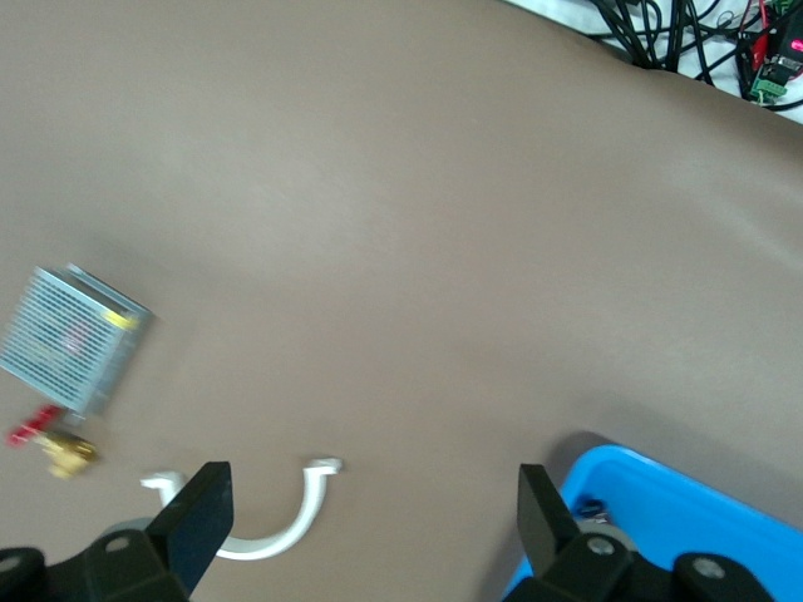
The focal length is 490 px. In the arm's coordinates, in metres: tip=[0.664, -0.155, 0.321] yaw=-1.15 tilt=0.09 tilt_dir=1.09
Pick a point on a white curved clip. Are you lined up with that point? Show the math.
White curved clip: pixel (235, 548)
Where the gripper would land: (414, 362)
Error right in the picture ≈ -0.188 m
Error up in the picture ≈ -0.191 m
Picture right, in the arm's axes = (cos(yaw), sin(yaw)) = (cos(-1.15), sin(-1.15)) = (0.408, -0.913)
Picture up, in the arm's axes = (-sin(yaw), cos(yaw)) = (0.913, 0.408)
Move = error right * picture right + error up * picture up = -0.188 * (0.408, -0.913) + (-0.191) * (0.913, 0.408) = (-0.251, 0.094) m
New position = tip + move = (0.664, -0.155) + (-0.251, 0.094) = (0.413, -0.061) m
Distance to move = sqrt((-0.251)^2 + 0.094^2) = 0.268 m
Lined up (within 0.02 m)? 0.268 >= 0.02, so no
